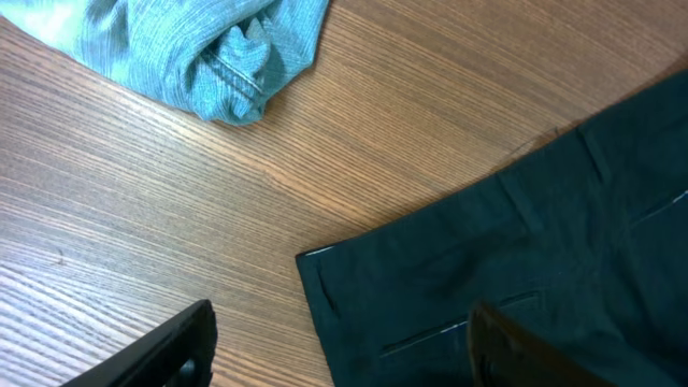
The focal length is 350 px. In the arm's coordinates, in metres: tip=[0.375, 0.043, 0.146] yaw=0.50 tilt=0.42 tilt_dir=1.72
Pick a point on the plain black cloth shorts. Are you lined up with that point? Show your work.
Plain black cloth shorts: at (555, 242)
Where the gripper would land: (309, 226)
Error right in the picture ≈ 0.196 m
Error up in the picture ≈ -0.015 m
Picture right, in the arm's axes = (cos(yaw), sin(yaw)) = (cos(0.50), sin(0.50)) = (0.878, 0.479)
Picture up, in the arm's axes = (-sin(yaw), cos(yaw)) = (-0.479, 0.878)
Move = error right × picture right + error up × picture up = 0.196 × (0.878, 0.479) + (-0.015) × (-0.479, 0.878) = (0.179, 0.081) m
Goal = tip + move = (0.375, 0.043) + (0.179, 0.081) = (0.554, 0.124) m
Length of the move = √(0.179² + 0.081²) = 0.196 m
Lined up (within 0.02 m)? 0.196 ≥ 0.02, so no
